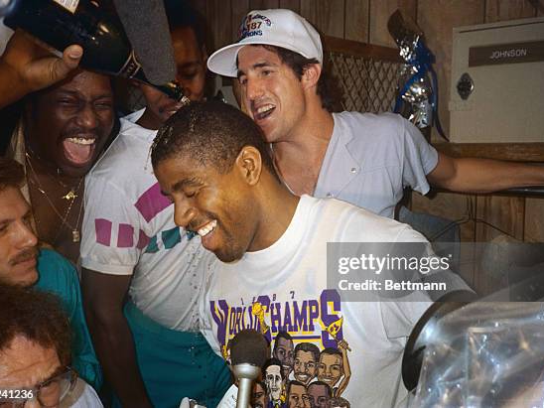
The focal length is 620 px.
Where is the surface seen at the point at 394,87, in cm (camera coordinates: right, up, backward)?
(25, 23, -123)

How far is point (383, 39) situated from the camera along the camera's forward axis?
1.23 meters

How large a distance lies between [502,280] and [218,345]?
0.55 meters

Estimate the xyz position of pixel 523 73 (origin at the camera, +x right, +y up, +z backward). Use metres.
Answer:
(0.48, 0.25, -1.17)

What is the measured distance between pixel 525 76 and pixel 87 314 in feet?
3.02

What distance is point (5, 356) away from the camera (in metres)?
0.85

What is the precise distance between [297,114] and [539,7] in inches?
19.1

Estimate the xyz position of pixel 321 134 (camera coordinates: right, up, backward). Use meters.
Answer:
(0.09, 0.13, -1.19)

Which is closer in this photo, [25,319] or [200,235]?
[25,319]

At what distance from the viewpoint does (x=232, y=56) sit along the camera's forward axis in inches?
44.9

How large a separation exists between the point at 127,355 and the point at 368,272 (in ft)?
1.54

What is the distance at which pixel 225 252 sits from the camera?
110 cm

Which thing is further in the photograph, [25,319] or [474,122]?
[474,122]

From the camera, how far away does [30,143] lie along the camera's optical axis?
1011 millimetres

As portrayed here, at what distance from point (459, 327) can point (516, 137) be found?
0.48 m

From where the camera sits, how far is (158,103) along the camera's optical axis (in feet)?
3.59

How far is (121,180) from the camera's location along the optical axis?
110 cm

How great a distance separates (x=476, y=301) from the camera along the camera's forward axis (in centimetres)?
108

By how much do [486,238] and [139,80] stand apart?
0.73m

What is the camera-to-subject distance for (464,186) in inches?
47.8
